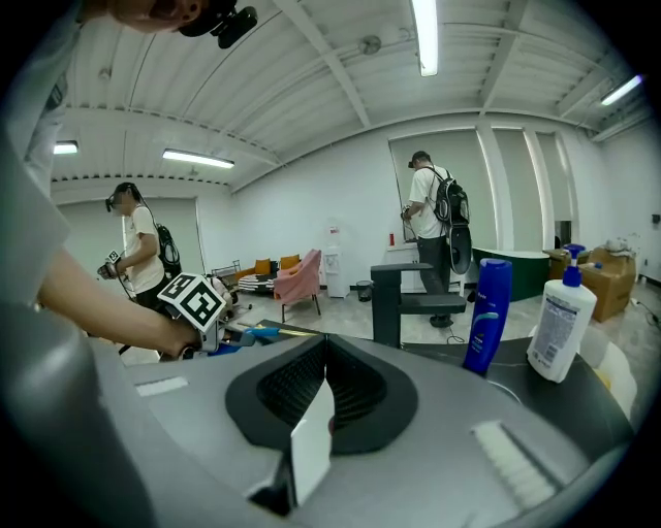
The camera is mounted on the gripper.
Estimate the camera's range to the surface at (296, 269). 2.331 meters
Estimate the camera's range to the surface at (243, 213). 3.592 meters
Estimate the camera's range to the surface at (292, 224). 3.009 meters
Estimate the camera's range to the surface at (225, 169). 2.694 meters
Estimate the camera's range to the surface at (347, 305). 2.139 meters
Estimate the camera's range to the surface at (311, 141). 2.359 meters
